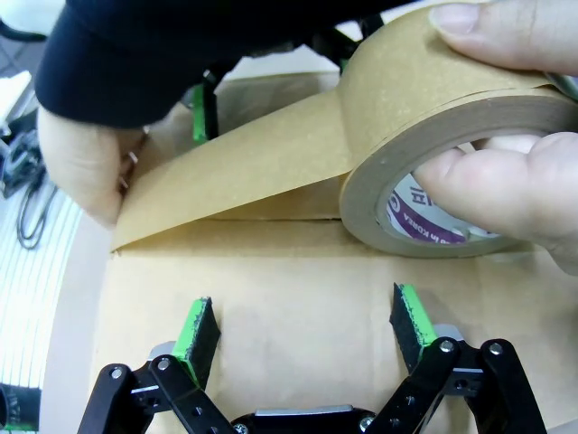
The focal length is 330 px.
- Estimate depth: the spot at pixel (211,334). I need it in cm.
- I'd say 14.3 centimetres.
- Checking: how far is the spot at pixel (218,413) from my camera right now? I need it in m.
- Close to 0.081 metres.
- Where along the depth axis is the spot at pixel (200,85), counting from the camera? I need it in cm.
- Estimated at 19.3 centimetres.
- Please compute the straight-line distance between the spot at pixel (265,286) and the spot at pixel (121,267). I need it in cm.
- Straight line: 9.0 centimetres.
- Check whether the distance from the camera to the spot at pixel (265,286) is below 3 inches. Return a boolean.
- False
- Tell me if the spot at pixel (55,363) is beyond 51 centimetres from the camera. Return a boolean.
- False
